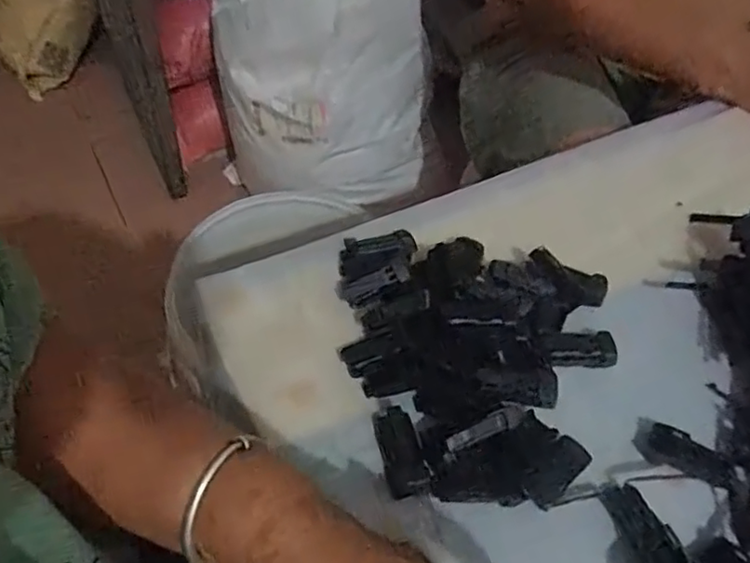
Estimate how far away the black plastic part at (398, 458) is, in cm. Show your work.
Edges: (384, 407), (413, 497)
Real span: about 5.3 cm
Span in pixels = sqrt((413 - 384)^2 + (497 - 407)^2) = 95 px
Focal length: about 630 px
Depth = focal length * real span / span in pixels = 630 * 5.3 / 95 = 35.1 cm
